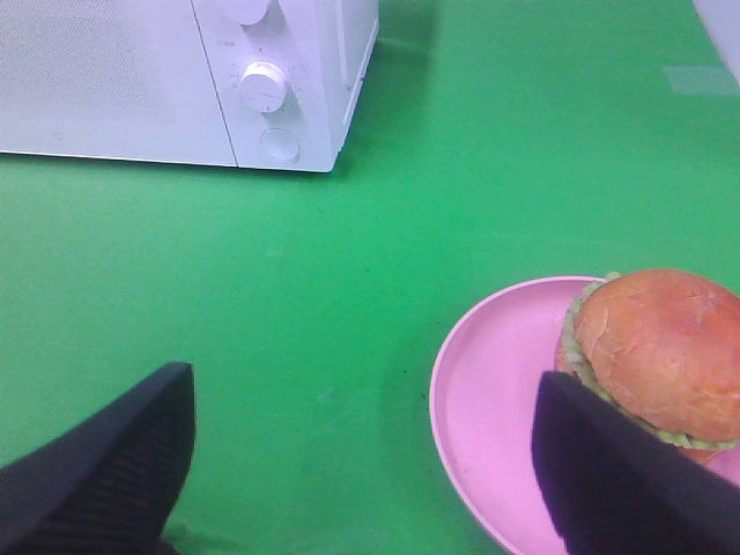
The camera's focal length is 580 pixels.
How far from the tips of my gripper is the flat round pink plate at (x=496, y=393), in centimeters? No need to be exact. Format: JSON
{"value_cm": 28}
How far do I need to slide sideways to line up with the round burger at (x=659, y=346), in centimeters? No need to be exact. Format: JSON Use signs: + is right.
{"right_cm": 14}
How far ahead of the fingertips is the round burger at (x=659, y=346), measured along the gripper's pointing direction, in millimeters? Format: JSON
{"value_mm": 144}
